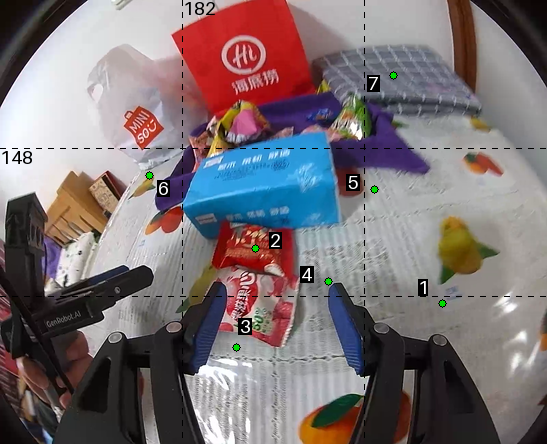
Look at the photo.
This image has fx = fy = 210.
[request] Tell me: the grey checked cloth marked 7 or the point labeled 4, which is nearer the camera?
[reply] Looks like the point labeled 4.
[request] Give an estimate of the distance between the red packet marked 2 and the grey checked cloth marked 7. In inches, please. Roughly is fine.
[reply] Close to 17 in.
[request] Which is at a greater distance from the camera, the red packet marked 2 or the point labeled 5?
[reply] My answer is the point labeled 5.
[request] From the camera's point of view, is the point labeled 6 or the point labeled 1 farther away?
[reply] The point labeled 6 is farther.
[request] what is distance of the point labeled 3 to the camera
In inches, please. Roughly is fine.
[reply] 6 in, roughly.
